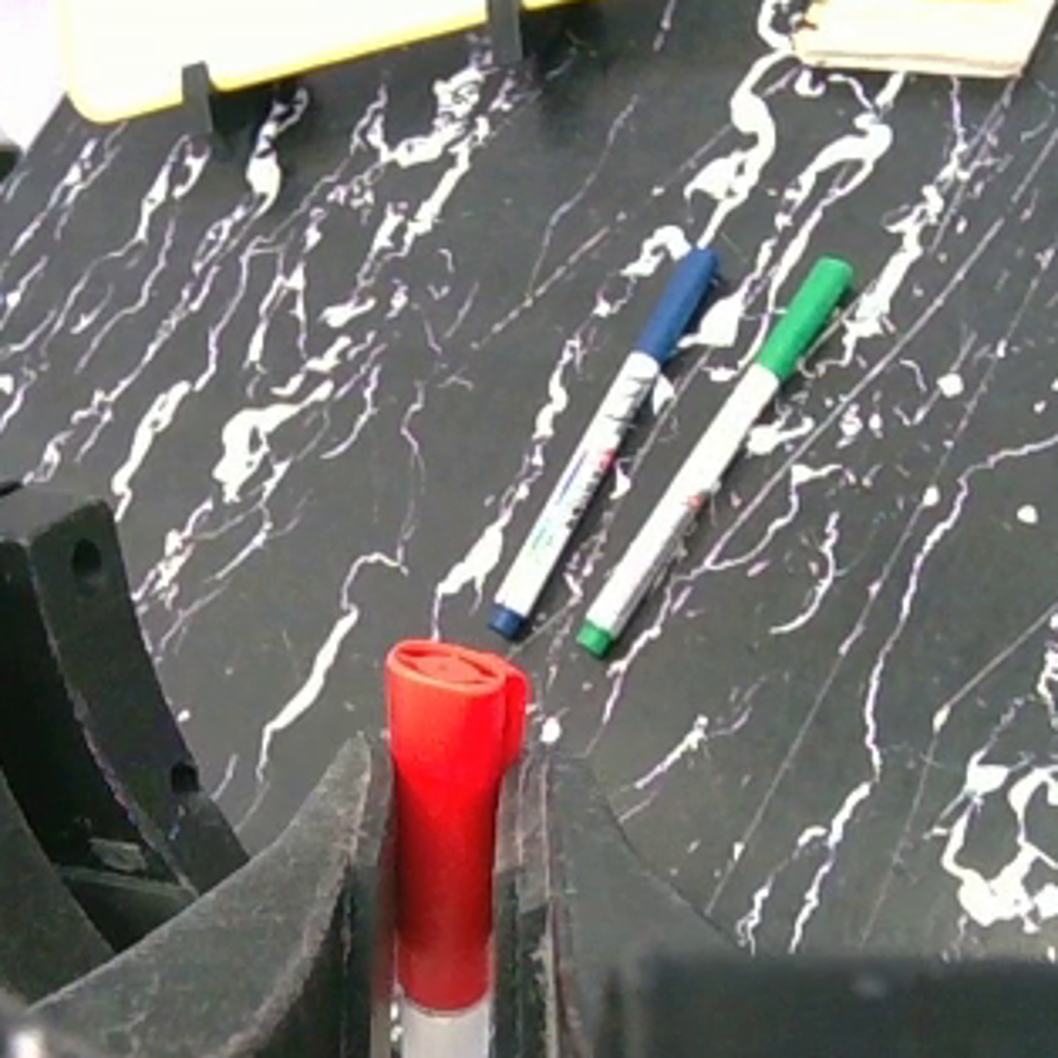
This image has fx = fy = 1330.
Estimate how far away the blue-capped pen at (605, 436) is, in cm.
43.4
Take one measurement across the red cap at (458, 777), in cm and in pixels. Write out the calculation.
Real size: about 3.9 cm
Edge pixels: (458, 648), (458, 1009)
Size in pixels = 1009 - 648 = 361 px
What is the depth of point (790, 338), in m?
0.400
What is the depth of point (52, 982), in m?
0.144
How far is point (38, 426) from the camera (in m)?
0.565
